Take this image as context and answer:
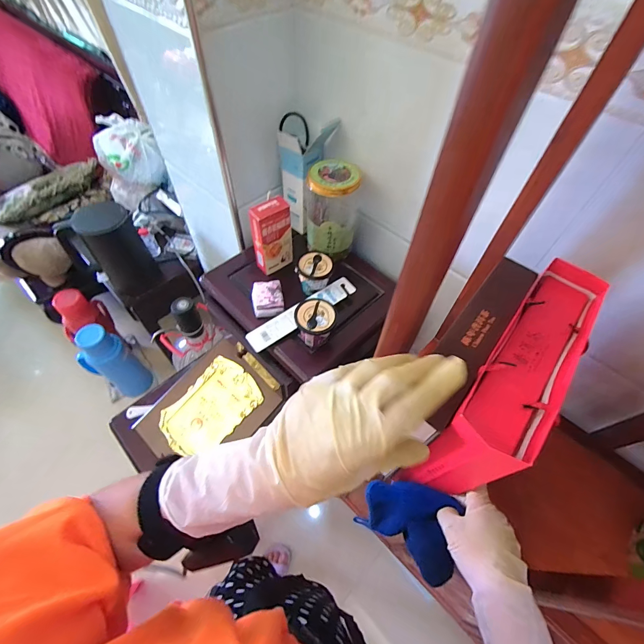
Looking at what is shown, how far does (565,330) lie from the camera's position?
37.3cm

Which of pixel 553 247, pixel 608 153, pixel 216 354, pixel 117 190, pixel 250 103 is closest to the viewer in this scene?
pixel 608 153

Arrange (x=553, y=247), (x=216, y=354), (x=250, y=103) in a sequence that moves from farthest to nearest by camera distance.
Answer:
(x=216, y=354) → (x=250, y=103) → (x=553, y=247)

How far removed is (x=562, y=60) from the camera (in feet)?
1.168

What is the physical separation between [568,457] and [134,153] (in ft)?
4.503

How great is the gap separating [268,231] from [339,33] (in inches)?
12.75

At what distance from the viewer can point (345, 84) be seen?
0.565 m

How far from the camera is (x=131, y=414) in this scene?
77.5 cm

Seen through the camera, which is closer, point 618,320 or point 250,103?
point 618,320

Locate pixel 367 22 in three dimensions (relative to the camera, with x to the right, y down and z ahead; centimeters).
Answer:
(6.6, -43.0, 47.6)

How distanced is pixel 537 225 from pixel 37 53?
194.4 cm

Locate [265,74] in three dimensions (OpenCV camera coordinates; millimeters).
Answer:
(-99, -433, 580)

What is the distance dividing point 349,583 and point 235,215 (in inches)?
51.07

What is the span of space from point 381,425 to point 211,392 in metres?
0.627

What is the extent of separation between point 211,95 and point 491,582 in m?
0.713

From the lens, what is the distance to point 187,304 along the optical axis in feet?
3.228

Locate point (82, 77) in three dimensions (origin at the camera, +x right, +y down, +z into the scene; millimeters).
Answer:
(-790, -808, 1095)

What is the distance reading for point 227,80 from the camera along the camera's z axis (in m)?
0.532

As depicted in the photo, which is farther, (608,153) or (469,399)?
(608,153)

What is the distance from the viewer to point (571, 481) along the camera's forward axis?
54.0 centimetres

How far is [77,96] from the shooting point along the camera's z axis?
1.162 metres

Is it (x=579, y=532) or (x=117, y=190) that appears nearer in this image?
(x=579, y=532)

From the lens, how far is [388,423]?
0.206 metres
